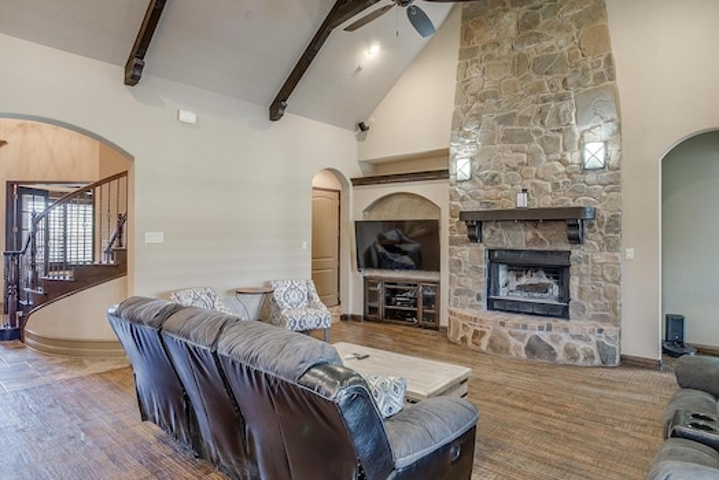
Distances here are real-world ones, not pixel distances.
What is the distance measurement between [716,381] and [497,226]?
331cm

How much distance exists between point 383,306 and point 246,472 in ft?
16.4

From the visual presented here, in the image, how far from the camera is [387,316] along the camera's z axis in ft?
23.6

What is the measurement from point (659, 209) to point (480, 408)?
10.1ft

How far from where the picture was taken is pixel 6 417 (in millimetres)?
3319

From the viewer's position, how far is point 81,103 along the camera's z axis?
4335 millimetres

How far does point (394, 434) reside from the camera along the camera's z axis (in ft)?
5.73

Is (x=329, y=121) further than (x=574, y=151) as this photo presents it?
Yes

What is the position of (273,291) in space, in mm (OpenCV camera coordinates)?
(-1197, 713, 5938)

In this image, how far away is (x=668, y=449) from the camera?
1.96 m

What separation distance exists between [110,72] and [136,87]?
0.29m

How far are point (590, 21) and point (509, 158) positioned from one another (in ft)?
5.80

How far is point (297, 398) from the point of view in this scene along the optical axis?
1644 mm

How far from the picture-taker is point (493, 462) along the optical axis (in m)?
2.82

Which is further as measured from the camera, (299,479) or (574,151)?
(574,151)

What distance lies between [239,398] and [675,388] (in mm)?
4322

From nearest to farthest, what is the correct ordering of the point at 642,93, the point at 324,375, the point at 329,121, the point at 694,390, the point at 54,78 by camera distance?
the point at 324,375, the point at 694,390, the point at 54,78, the point at 642,93, the point at 329,121

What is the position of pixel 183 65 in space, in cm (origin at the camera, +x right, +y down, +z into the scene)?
(-208, -206, 498)

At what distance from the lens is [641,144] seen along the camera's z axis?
495 centimetres

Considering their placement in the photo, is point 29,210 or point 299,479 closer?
point 299,479

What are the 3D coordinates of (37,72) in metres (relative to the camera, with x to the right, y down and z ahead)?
(-3.12, -1.63, 4.03)

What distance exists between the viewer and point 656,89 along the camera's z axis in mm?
4878

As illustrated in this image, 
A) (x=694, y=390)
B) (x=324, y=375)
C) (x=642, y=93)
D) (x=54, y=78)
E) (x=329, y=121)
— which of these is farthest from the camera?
(x=329, y=121)
